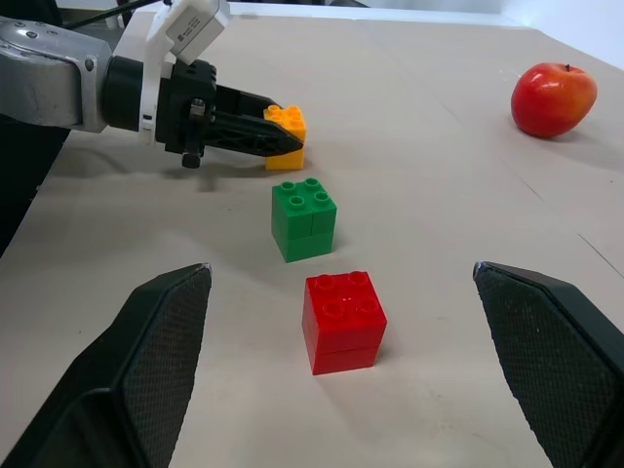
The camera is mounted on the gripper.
The distance from the camera to the point at x=376, y=310 comes out to 178 millimetres.
Relative to the camera, the point at x=144, y=252 sits at a depth of 246 millimetres.
Relative to the camera, the point at x=512, y=360 sits at a depth of 85 millimetres.
Relative to the camera, the point at x=123, y=207 sits at a depth of 275 millimetres.
